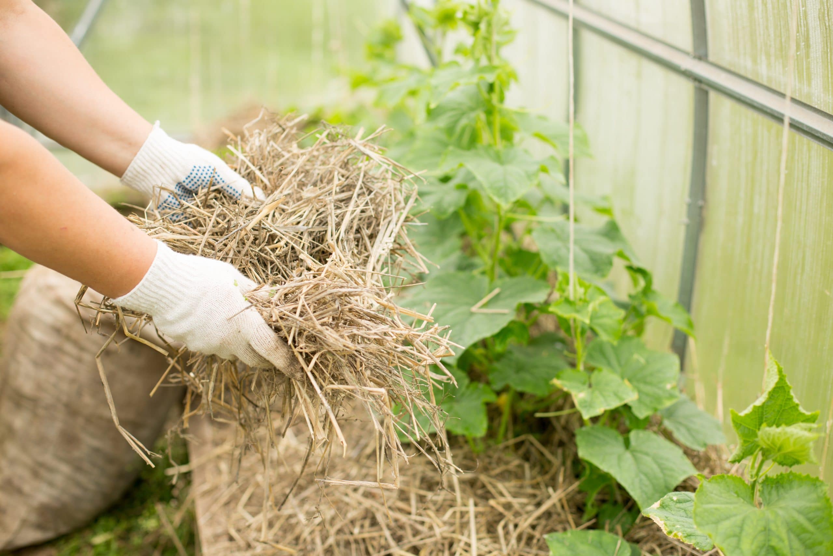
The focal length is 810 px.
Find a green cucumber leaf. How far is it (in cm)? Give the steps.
Location: (468, 297)
Edge pixels: (403, 305), (546, 295)
Apparent span = √((546 − 403)² + (305 − 295)²) = 143 px
Real span ≈ 19.4 cm
Distance = focal length × real span / apparent span = 810 × 19.4 / 143 = 109.9 cm
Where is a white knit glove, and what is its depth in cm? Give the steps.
Location: (208, 310)
Edge pixels: (146, 273), (303, 372)
Apparent span = √((303 − 146)² + (372 − 273)²) = 186 px
Real span ≈ 18.1 cm
Distance = focal length × real span / apparent span = 810 × 18.1 / 186 = 78.8 cm
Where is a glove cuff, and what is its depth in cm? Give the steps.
Location: (160, 282)
Edge pixels: (134, 310), (186, 255)
Apparent span = √((186 − 134)² + (310 − 255)²) = 76 px
Real span ≈ 7.3 cm
Distance = focal length × real span / apparent span = 810 × 7.3 / 76 = 77.8 cm
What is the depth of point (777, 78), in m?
0.95
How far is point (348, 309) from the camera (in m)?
0.80
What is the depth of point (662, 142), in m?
1.26
